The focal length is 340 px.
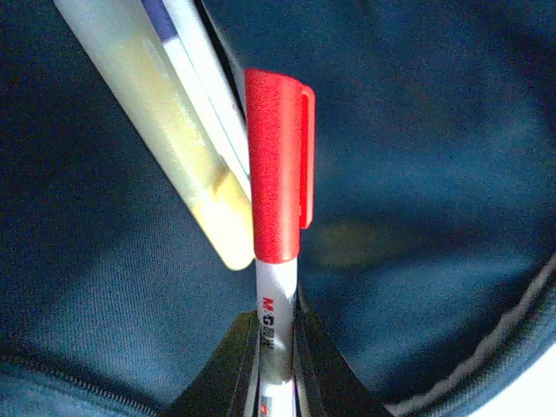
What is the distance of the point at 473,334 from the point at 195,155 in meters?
0.105

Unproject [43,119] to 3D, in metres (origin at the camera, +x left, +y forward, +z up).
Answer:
(0.067, 0.096, 0.026)

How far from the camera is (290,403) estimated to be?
97mm

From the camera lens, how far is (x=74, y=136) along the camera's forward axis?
0.336ft

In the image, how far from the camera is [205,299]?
0.139 meters

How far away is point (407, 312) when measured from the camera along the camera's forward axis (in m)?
0.105

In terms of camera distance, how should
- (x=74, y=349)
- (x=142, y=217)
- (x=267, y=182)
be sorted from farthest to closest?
(x=142, y=217) > (x=74, y=349) > (x=267, y=182)

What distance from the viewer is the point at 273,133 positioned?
2.82 inches

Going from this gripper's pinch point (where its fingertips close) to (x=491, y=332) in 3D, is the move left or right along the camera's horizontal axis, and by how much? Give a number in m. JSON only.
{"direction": "right", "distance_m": 0.055}

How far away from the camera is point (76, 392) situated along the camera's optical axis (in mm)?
92

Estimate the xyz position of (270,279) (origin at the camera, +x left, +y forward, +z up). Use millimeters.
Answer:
(1, 84, -17)

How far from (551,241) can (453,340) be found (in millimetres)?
39

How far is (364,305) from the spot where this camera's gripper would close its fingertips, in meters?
0.038

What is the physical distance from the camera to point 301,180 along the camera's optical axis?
81mm

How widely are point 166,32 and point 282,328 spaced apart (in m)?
0.095

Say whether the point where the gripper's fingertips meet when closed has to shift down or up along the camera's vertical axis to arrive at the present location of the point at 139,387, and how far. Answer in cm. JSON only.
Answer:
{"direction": "down", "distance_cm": 2.4}

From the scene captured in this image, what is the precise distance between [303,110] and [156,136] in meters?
0.064

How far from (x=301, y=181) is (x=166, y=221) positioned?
0.215 ft

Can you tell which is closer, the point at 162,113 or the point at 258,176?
the point at 258,176

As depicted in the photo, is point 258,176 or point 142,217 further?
point 142,217

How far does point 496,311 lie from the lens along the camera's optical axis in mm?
85

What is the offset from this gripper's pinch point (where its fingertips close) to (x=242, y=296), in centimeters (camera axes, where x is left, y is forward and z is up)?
(1.6, 6.3, -0.6)

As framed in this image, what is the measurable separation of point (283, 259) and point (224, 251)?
69 mm

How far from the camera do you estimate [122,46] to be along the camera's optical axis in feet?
0.331

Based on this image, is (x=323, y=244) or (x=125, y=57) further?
(x=323, y=244)

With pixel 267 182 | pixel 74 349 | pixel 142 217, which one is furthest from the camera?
pixel 142 217

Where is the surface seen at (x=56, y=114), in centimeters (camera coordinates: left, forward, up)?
(6.4, 9.9, 2.8)
